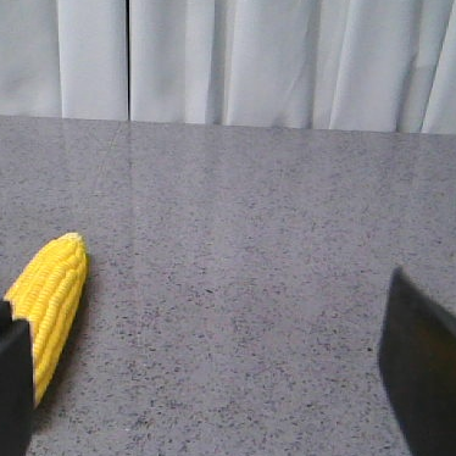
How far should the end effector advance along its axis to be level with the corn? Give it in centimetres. 24.8 cm
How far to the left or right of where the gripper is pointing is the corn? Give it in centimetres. left: 10.2 cm
